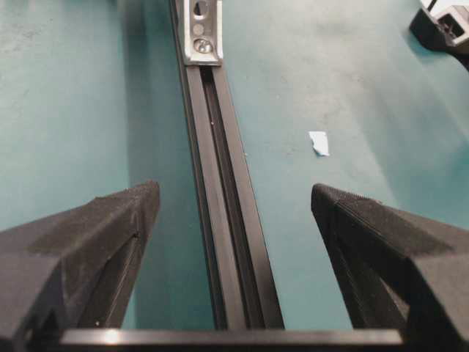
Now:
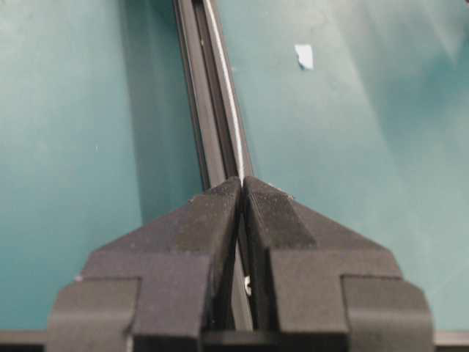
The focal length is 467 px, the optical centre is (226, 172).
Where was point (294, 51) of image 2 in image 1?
[309, 137]
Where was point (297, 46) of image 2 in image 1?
[311, 132]
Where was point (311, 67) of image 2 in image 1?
[326, 153]
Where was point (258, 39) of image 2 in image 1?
[269, 124]
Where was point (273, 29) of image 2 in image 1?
[285, 115]
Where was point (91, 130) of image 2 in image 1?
hidden
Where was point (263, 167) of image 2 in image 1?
[278, 264]
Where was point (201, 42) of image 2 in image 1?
[212, 123]
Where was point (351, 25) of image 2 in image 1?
[366, 113]
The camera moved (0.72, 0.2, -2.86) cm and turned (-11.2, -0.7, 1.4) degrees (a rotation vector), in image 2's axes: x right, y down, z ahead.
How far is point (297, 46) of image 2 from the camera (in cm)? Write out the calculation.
Same point in image 1: (311, 132)
Lens distortion: small
With the camera's turn undone = (311, 132) rotated by (11.2, 0.7, -1.4) degrees = (318, 35)
Shift in x = 318 - 297 = 21 px
Pixels from centre = 318 - 226 = 92 px
Depth = (focal length * move right - pixels from centre * move ahead) / shift = (467 * 0.72 - 92 * (-2.86)) / 21 = (336.24 - (-263.12)) / 21 = 599.36 / 21 = 28.5 cm
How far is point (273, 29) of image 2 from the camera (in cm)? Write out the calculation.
Same point in image 1: (285, 115)
Lens distortion: small
With the camera's turn undone = (285, 115) rotated by (11.2, 0.7, -1.4) degrees = (291, 17)
Shift in x = 291 - 273 = 18 px
Pixels from centre = 291 - 226 = 65 px
Depth = (focal length * move right - pixels from centre * move ahead) / shift = (467 * 0.72 - 65 * (-2.86)) / 18 = (336.24 - (-185.9)) / 18 = 522.14 / 18 = 29.0 cm
